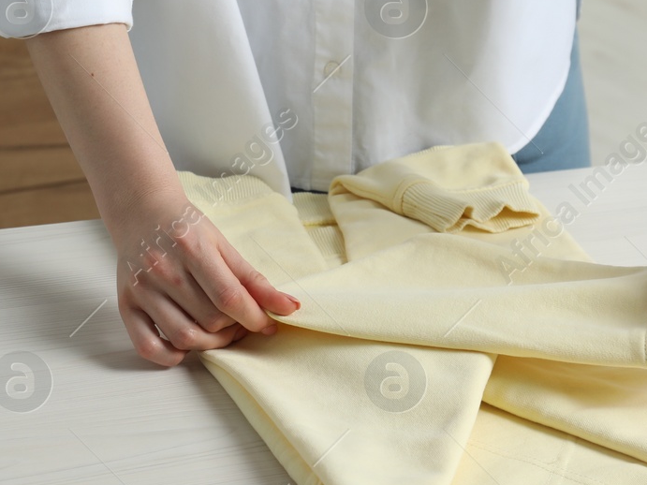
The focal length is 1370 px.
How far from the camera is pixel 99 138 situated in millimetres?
939

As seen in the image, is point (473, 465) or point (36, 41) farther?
point (36, 41)

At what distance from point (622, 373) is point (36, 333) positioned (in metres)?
0.37

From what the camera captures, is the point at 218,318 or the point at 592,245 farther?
the point at 592,245

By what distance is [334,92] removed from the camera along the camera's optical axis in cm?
112

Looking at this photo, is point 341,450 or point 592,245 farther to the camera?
point 592,245

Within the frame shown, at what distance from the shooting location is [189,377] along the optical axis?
87 cm

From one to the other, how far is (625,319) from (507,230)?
7.1 inches

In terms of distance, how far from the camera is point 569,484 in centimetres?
76

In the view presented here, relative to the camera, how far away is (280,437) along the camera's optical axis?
789mm

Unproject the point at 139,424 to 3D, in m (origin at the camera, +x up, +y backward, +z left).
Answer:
(-0.11, -0.81, 0.11)

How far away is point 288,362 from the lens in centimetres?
85

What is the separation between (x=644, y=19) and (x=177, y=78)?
2.89m

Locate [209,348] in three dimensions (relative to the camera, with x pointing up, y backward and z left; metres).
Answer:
(-0.07, -0.87, 0.07)

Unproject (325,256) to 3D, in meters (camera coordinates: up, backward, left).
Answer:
(-0.01, -1.00, 0.00)

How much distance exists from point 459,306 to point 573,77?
0.47 m

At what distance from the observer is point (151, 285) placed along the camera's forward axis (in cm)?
87

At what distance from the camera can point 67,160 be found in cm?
220

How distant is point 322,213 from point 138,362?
0.24m

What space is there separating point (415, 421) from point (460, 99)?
0.43 m

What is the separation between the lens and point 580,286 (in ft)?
2.80
